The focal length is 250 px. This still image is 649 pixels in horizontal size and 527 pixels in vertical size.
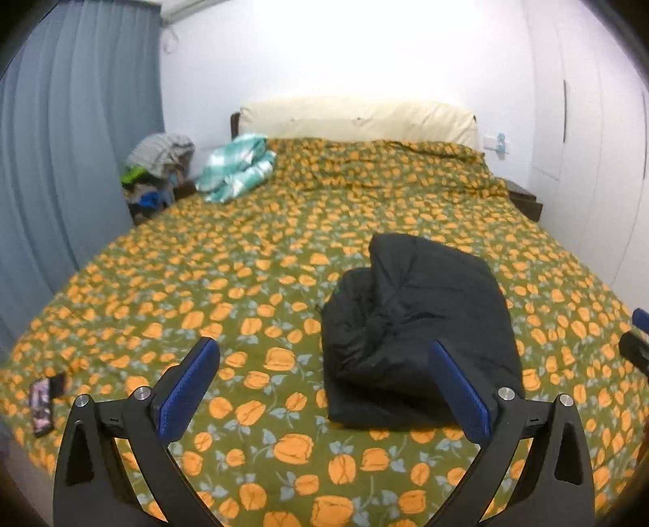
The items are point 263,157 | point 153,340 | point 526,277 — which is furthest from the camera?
point 263,157

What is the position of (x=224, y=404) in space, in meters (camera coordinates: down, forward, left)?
(0.196, 0.304, 0.143)

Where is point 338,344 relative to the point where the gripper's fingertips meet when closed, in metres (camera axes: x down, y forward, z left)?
(0.058, 0.166, -0.020)

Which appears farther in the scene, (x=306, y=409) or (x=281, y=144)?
(x=281, y=144)

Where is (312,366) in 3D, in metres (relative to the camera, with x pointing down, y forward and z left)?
(0.149, 0.361, 0.015)

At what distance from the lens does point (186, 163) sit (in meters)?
1.85

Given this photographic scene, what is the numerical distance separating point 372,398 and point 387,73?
1852 millimetres

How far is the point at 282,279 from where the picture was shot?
0.56 m

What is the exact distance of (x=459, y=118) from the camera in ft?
4.19

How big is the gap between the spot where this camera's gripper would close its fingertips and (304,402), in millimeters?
234

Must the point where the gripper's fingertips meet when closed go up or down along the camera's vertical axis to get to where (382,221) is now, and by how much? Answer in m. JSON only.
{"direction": "up", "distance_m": 0.197}

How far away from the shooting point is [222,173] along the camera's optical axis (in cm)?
124.4

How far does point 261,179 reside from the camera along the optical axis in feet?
4.20

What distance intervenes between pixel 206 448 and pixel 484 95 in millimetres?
2294

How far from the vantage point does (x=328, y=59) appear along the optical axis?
4.213 feet

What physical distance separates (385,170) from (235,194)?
0.77m

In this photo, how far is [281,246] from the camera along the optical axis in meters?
0.69

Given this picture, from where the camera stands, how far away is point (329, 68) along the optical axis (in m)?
1.32

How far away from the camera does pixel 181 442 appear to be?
0.24m

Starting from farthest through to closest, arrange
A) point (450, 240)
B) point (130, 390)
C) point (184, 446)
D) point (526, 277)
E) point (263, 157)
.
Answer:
point (263, 157)
point (450, 240)
point (526, 277)
point (130, 390)
point (184, 446)

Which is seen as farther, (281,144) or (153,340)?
(281,144)

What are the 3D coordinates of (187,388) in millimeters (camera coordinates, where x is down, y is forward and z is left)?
(44, 75, 50)

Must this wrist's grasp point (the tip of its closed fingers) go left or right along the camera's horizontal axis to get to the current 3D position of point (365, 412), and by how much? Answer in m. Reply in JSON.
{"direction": "right", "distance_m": 0.052}

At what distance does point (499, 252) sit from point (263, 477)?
0.75 m

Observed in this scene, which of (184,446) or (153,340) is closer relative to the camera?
(184,446)

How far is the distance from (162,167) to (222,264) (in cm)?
161.5

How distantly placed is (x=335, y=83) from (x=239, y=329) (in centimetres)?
170.9
